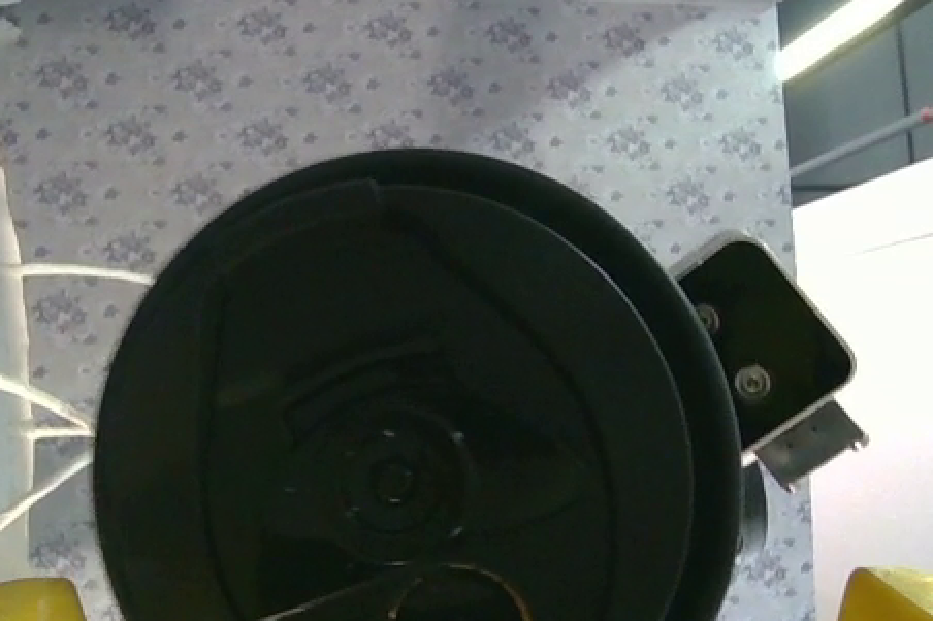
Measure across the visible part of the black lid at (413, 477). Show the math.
Actual size ≈ 7.9 cm
Edge pixels: (95, 477), (737, 477)
Size in the image = 737 − 95 = 642 px
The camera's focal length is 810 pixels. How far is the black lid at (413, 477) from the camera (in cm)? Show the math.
Distance from the camera = focal length × actual size / size in the image = 810 × 7.9 / 642 = 10.0 cm
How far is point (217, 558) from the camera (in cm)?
9.8
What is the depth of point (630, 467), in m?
0.095
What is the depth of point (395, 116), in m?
0.844
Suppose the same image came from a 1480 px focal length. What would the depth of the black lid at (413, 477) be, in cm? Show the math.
Distance from the camera = focal length × actual size / size in the image = 1480 × 7.9 / 642 = 18.2 cm
